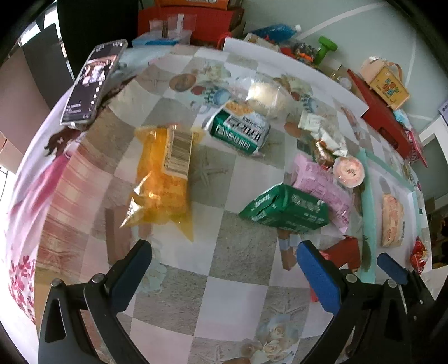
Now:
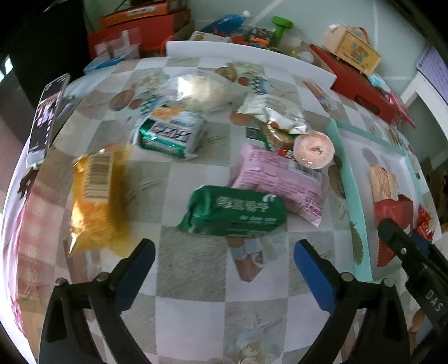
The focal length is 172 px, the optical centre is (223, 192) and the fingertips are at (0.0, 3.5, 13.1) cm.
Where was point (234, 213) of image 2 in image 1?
[300, 210]
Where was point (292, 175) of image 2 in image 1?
[335, 189]
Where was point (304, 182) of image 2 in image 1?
[342, 196]
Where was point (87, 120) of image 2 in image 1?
[145, 92]
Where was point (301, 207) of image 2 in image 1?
[337, 215]
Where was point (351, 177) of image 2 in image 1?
[370, 200]
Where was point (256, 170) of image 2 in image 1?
[312, 180]
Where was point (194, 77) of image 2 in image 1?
[264, 84]
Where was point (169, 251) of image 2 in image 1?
[228, 235]
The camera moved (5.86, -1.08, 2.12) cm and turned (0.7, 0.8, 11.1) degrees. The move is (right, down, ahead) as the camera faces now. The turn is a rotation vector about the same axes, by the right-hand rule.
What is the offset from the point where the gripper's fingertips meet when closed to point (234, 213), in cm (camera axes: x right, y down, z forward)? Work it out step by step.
Match in image 1: (300, 210)
Lens distortion: too large to triangulate
Depth by eye ≈ 11.6 cm
Right of the camera = (x - centre x) × depth / focal length = (234 - 223) × 11.6 / 172 = 0.7 cm
Down from the camera = (y - centre y) × depth / focal length = (213 - 192) × 11.6 / 172 = 1.4 cm
Offset = (right, down, depth) - fingertips = (0.7, 1.4, 11.6) - (0.0, 3.5, 13.1) = (0.7, -2.1, -1.5) cm
Between the fingers? no
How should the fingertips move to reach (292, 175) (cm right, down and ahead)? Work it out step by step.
Match in image 1: (335, 189)
Lens distortion: too large to triangulate
Depth by eye ≈ 14.5 cm
Right of the camera ≈ 6.2 cm
Down from the camera ≈ -1.5 cm
Offset = (right, down, depth) - fingertips = (6.2, -1.5, 14.5) - (0.0, 3.5, 13.1) = (6.2, -5.0, 1.4) cm
Between the fingers? no
